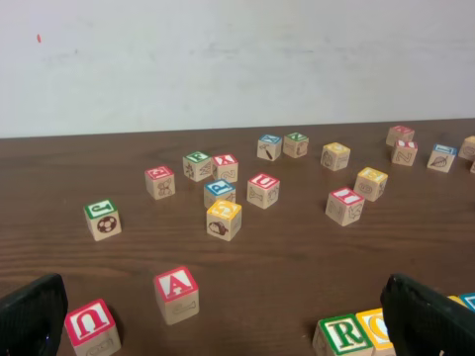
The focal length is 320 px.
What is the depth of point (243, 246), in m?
0.349
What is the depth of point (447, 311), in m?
0.070
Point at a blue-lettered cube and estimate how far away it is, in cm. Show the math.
Pixel: (218, 189)
Opposite edges: (204, 195), (235, 189)
Size in the image = sqrt((235 - 204)^2 + (195 - 189)^2) = 32 px
Actual size ≈ 3.8 cm
Distance from the camera = focal length * actual size / size in the image = 320 * 3.8 / 32 = 38.0 cm
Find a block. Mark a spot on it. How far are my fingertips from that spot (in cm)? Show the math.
Where the fingertips would meet: at (218, 292), depth ≈ 9.5 cm
Block: at (176, 291), depth ≈ 26.1 cm
Ahead = object depth - fingertip depth = 26.1 - 9.5 = 16.6 cm
Right of the fingertips ≈ -3.6 cm
Down from the fingertips ≈ 5.8 cm
Total distance = sqrt(ahead^2 + right^2 + down^2) = sqrt(16.6^2 + (-3.6)^2 + 5.8^2) = 17.9 cm
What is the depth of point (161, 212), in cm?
40.3
